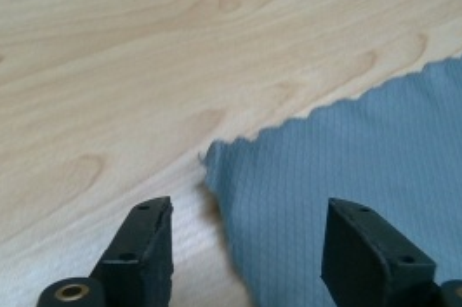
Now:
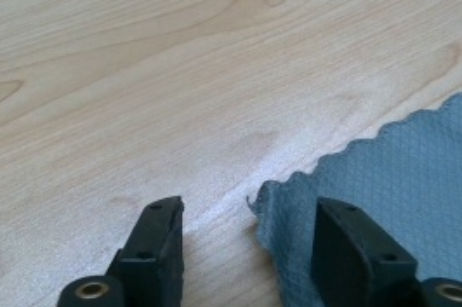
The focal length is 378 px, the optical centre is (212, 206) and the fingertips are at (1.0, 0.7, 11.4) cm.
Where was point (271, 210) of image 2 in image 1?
[217, 163]
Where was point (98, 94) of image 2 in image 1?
[71, 71]
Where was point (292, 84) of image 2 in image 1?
[240, 73]
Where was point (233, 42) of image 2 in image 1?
[192, 38]
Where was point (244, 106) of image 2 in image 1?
[199, 88]
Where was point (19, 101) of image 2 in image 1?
out of view
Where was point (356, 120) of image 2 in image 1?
[292, 104]
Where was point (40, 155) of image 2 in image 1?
[17, 118]
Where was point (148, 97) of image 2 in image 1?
[116, 77]
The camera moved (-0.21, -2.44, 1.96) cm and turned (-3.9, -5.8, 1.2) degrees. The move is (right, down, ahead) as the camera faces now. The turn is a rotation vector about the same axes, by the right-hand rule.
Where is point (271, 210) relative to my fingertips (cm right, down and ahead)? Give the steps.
Same point in image 1: (217, 163)
Lens distortion: small
Corrected for the turn = (217, 163) rotated by (3.9, 5.8, -1.2) degrees = (255, 136)
Shift in y = 136 - 210 = -74 px
Pixels from centre = 136 - 206 = -70 px
Depth = (focal length * move down - pixels from centre * move ahead) / shift = (378 * (-2.44) - (-70) * 1.96) / (-74) = (-922.32 - (-137.2)) / (-74) = -785.12 / (-74) = 10.6 cm
Right of the camera = (x - centre x) * depth / focal length = (271 - 212) * 10.6 / 378 = 1.7 cm
Down from the camera = (y - centre y) * depth / focal length = (210 - 206) * 10.6 / 378 = 0.1 cm
Offset = (right, down, depth) - fingertips = (1.7, 0.1, 10.6) - (1.0, 0.7, 11.4) = (0.7, -0.6, -0.8) cm
Would the fingertips close on that exact spot? yes
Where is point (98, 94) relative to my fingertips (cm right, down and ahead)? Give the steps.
Same point in image 1: (71, 71)
Lens distortion: small
Corrected for the turn = (71, 71) rotated by (3.9, 5.8, -1.2) degrees = (107, 49)
Shift in y = 49 - 94 = -45 px
Pixels from centre = 49 - 206 = -157 px
Depth = (focal length * move down - pixels from centre * move ahead) / shift = (378 * (-2.44) - (-157) * 1.96) / (-45) = (-922.32 - (-307.72)) / (-45) = -614.6 / (-45) = 13.7 cm
Right of the camera = (x - centre x) * depth / focal length = (98 - 212) * 13.7 / 378 = -4.1 cm
Down from the camera = (y - centre y) * depth / focal length = (94 - 206) * 13.7 / 378 = -4.1 cm
Offset = (right, down, depth) - fingertips = (-4.1, -4.1, 13.7) - (1.0, 0.7, 11.4) = (-5.1, -4.8, 2.3) cm
Would the fingertips close on that exact spot? no
